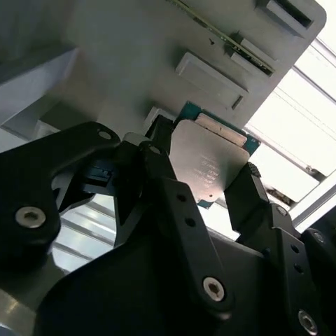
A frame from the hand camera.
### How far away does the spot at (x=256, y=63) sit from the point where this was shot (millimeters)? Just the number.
183

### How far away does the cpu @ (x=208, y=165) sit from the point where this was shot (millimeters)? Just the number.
147

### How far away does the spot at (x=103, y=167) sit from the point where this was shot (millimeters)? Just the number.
107

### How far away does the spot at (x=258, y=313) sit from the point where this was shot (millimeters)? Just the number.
70

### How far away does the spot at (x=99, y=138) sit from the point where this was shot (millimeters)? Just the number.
107

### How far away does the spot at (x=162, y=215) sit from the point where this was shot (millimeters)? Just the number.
82

